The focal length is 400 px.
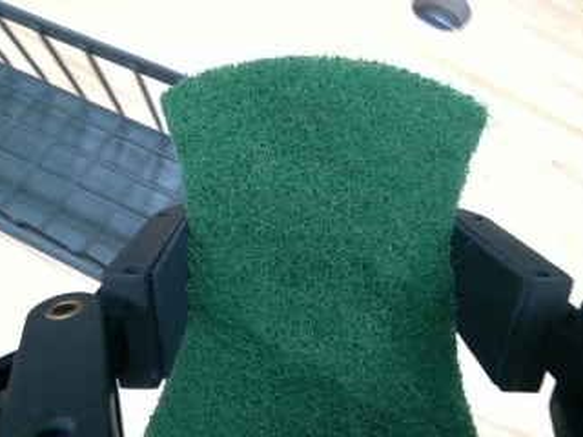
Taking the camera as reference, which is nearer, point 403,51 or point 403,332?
point 403,332

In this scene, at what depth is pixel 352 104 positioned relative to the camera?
7.9 cm

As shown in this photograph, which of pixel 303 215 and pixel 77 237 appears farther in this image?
pixel 77 237

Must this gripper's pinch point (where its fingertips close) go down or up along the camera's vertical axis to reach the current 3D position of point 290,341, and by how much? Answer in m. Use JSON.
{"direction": "down", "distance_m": 0.018}

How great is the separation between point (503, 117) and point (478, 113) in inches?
9.97

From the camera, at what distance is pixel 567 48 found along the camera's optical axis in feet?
1.075

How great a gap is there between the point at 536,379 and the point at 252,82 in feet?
0.255

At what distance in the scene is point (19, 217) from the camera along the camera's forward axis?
0.232m

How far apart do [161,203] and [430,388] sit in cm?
19.8

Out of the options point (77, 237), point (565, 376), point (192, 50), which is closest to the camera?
point (565, 376)

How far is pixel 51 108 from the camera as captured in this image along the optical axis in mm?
242

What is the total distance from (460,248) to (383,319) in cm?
2.4

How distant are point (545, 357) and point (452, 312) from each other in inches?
0.74

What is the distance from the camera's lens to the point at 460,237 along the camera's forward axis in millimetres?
86

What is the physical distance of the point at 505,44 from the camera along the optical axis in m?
0.326

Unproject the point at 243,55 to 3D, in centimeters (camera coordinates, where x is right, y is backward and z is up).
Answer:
(-3.8, -30.7, 12.7)

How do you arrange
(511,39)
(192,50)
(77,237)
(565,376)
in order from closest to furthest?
(565,376)
(77,237)
(192,50)
(511,39)

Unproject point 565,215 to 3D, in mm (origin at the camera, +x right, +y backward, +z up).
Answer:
(187, -274, 2)

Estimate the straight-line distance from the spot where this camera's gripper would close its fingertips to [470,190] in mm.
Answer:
204

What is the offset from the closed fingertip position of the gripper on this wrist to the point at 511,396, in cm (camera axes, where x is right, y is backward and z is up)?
(12.0, -11.7, -9.6)

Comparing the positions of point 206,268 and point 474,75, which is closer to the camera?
point 206,268

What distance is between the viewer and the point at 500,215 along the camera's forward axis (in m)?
0.271

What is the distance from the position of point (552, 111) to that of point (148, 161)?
0.978 ft

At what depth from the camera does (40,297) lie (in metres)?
0.234

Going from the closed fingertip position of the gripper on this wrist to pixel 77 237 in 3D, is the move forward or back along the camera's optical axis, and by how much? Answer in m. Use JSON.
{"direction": "forward", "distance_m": 0.118}

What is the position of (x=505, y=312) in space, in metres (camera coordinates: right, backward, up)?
(0.039, -0.073, -0.017)

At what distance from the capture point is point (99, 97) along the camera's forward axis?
0.278 meters
